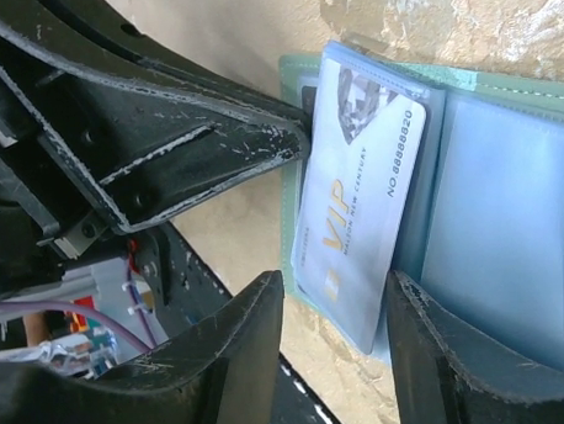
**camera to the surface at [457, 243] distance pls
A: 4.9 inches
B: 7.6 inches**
A: 4.9 inches

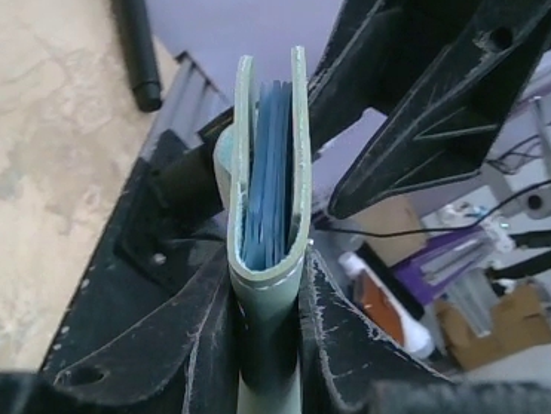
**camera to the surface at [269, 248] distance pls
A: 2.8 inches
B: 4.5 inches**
B: 4.5 inches

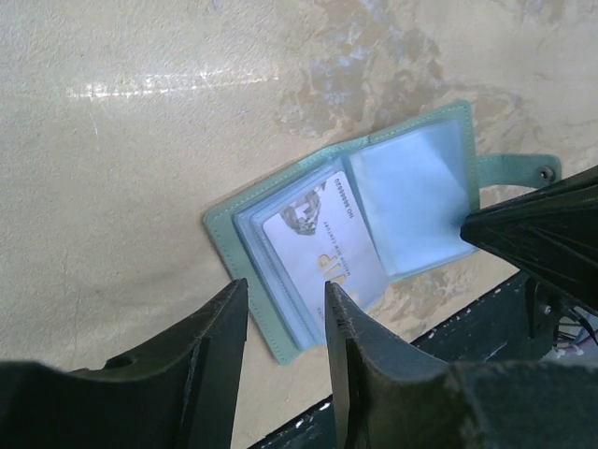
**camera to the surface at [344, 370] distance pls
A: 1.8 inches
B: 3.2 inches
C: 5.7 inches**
B: 3.2 inches

